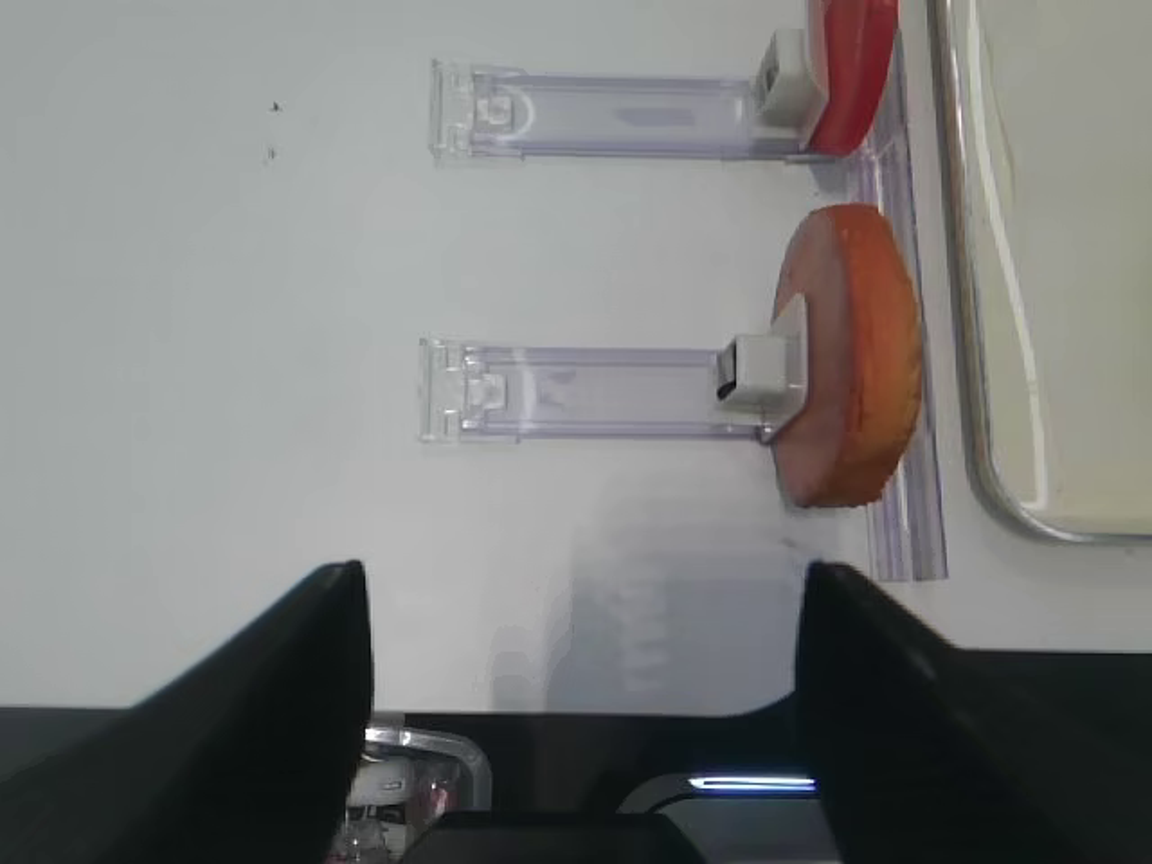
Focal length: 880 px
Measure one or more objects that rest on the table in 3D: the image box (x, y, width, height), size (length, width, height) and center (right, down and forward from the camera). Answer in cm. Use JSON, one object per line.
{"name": "clear plastic rail", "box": [419, 299, 387, 144], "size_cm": [12.7, 3.7, 5.2], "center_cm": [0.8, -1.9, 30.2]}

